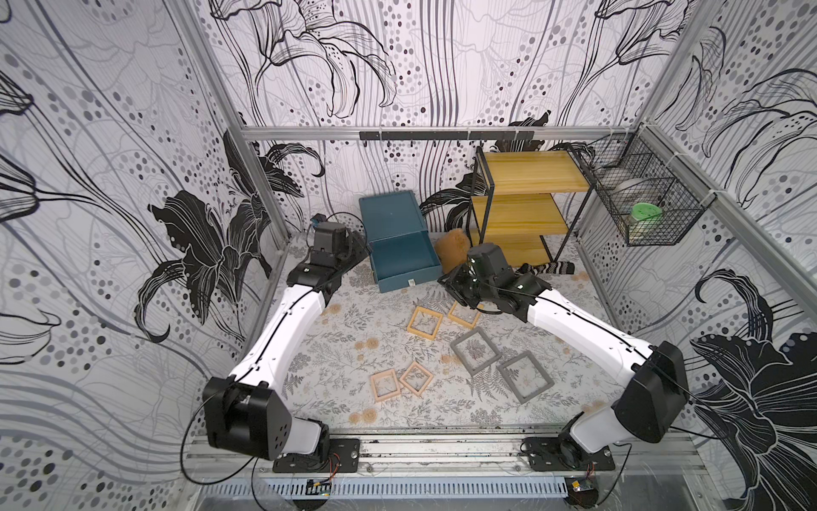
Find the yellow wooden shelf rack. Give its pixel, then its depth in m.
(562, 173), 0.992 m
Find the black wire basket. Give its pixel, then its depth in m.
(655, 197), 0.906 m
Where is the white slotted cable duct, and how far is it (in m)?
(265, 487), 0.718 m
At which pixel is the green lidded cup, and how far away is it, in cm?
(645, 218), 73.2 cm
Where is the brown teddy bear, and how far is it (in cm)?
(456, 239), 103.7 cm
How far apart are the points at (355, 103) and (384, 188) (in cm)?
30.6
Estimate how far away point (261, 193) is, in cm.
108.5
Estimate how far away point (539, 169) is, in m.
1.008
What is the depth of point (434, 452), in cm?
76.2
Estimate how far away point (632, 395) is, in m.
0.434
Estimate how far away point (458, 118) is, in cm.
92.8
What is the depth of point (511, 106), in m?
0.899
